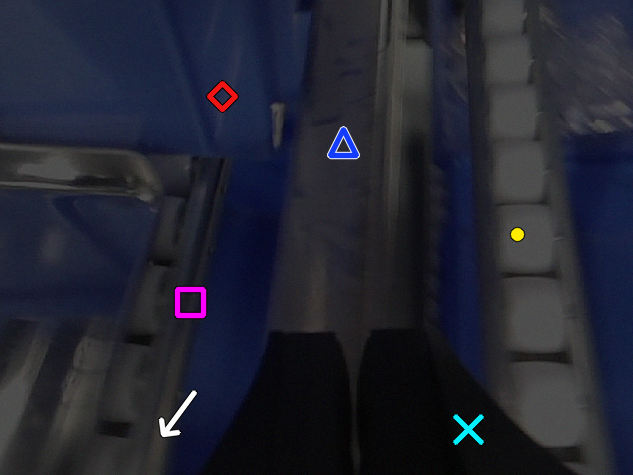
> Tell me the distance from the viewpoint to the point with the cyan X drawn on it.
8.1 cm
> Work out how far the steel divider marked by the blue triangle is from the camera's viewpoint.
27.2 cm
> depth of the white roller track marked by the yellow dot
27.0 cm
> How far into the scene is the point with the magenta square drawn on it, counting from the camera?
29.9 cm
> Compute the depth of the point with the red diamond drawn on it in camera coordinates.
27.1 cm
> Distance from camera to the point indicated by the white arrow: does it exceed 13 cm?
Yes
